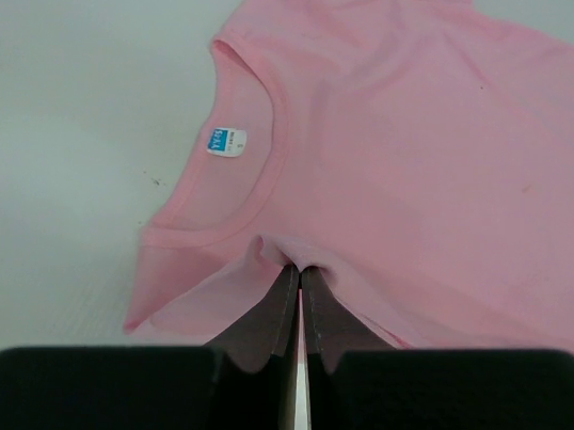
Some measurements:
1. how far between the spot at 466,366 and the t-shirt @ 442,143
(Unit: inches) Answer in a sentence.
The actual distance between the spot at 466,366 and the t-shirt @ 442,143 is close to 14.2 inches.
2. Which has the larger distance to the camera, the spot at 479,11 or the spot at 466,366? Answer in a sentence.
Between the spot at 479,11 and the spot at 466,366, the one lying at greater depth is the spot at 479,11.
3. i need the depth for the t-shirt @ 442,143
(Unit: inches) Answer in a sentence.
From the viewpoint of this photo, the t-shirt @ 442,143 is 14.3 inches away.
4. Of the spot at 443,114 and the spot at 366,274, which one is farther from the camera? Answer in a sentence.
Depth comparison of the spot at 366,274 and the spot at 443,114: the farther is the spot at 443,114.
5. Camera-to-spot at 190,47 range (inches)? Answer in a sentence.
Relative to the camera, the spot at 190,47 sits at a depth of 13.9 inches.
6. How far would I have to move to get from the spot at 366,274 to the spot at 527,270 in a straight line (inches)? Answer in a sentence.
The straight-line distance between the spot at 366,274 and the spot at 527,270 is 5.6 inches.
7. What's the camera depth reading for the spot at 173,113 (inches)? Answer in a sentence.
The camera's distance to the spot at 173,113 comes out to 13.1 inches.
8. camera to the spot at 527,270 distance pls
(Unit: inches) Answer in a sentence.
The scene depth at the spot at 527,270 is 13.4 inches.
